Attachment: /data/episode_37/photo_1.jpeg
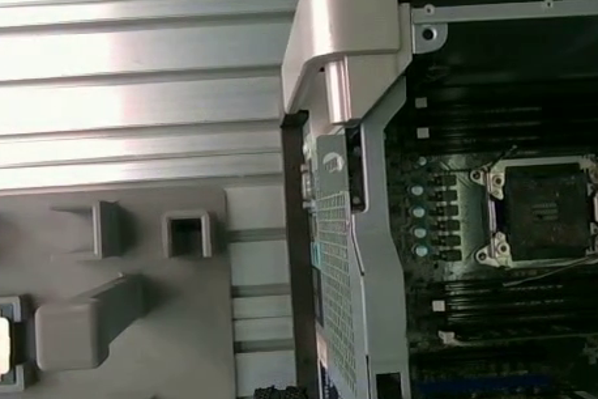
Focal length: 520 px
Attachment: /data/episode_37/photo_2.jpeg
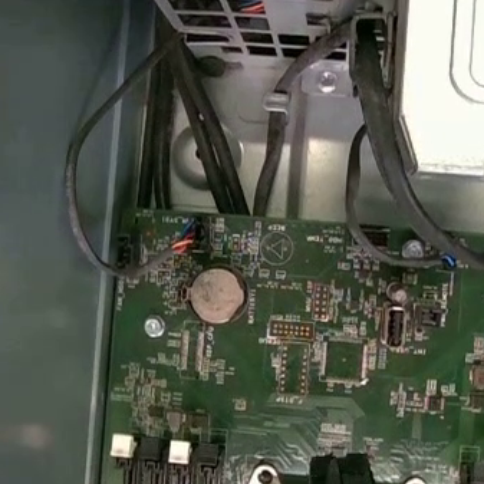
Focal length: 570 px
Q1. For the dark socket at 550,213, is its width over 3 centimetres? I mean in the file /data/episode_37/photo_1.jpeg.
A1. yep

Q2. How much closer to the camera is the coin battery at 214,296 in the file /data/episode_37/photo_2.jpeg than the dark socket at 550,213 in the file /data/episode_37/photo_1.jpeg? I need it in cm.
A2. 14.7 centimetres

